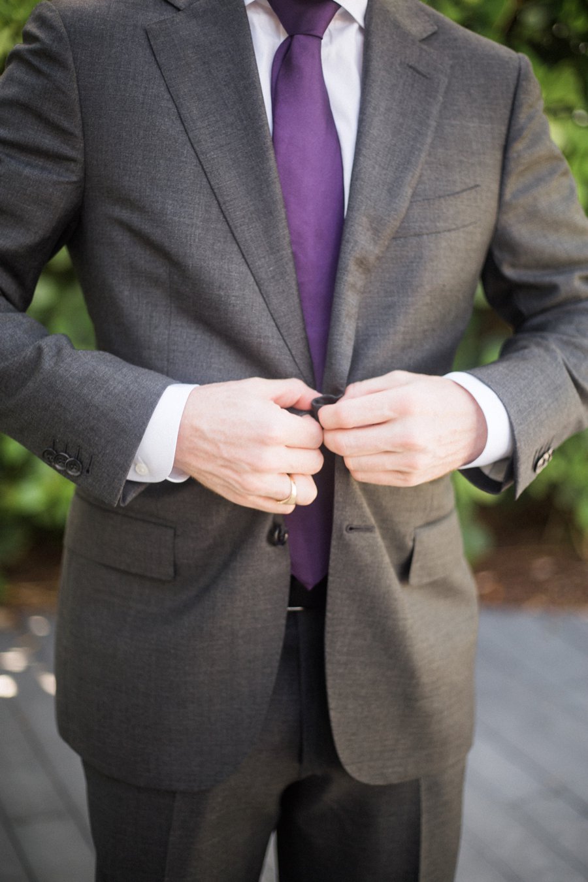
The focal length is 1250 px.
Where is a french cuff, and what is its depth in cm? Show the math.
Pixel: (161, 439)
Opposite edges: (148, 483), (179, 383)
Size in pixels = √((179 - 148)² + (483 - 383)²) = 105 px
Actual size ≈ 8.5 cm
Depth = focal length × actual size / size in pixels = 1250 × 8.5 / 105 = 101.2 cm
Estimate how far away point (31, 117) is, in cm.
102.8
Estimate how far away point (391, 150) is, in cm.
107.2
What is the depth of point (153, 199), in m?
1.03
